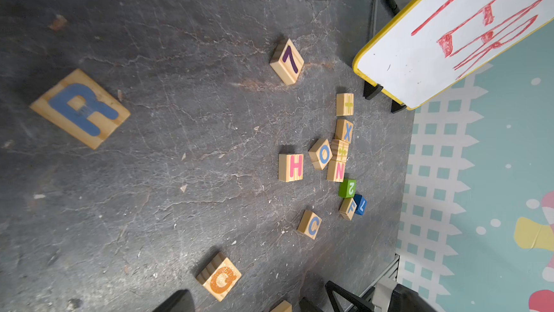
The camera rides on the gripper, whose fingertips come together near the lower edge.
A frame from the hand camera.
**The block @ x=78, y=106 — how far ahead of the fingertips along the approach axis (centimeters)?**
about 6.0 centimeters

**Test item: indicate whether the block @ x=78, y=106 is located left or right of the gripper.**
left

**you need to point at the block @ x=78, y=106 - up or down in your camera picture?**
up

